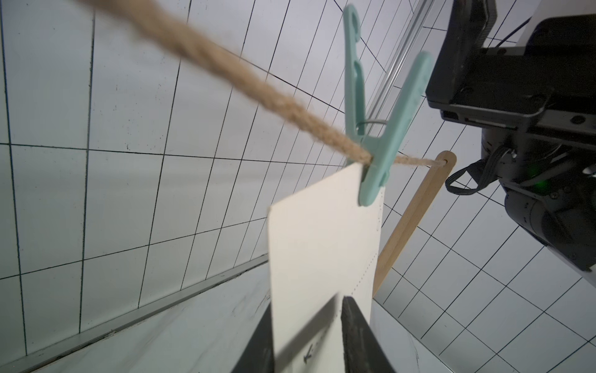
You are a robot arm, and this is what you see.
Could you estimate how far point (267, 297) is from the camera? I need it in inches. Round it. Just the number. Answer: 20
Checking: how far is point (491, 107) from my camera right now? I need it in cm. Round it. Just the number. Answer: 14
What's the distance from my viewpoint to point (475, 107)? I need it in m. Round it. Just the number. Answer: 0.15
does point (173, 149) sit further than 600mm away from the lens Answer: No.
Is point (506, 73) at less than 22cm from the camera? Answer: Yes.
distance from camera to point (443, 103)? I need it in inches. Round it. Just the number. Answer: 6
